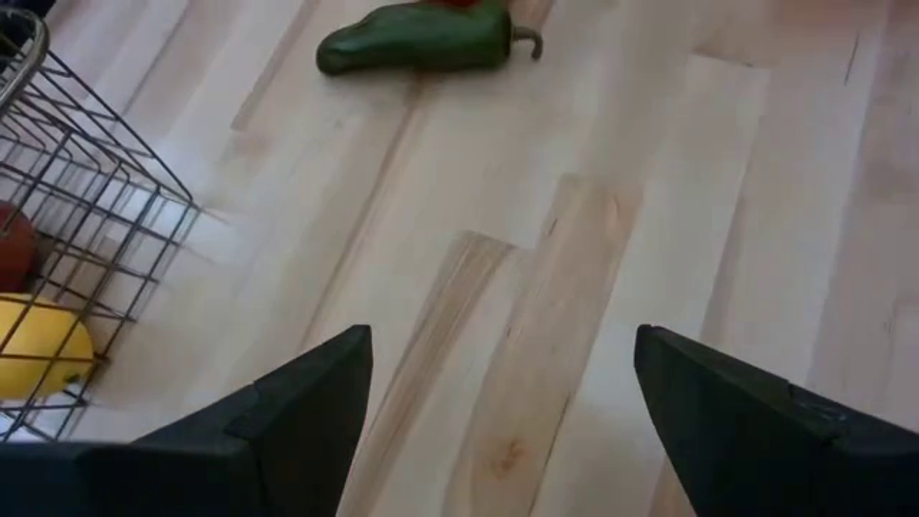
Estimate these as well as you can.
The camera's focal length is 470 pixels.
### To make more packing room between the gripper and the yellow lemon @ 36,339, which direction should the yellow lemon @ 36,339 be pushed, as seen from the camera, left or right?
Left

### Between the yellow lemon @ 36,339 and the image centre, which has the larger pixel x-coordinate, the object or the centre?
The centre

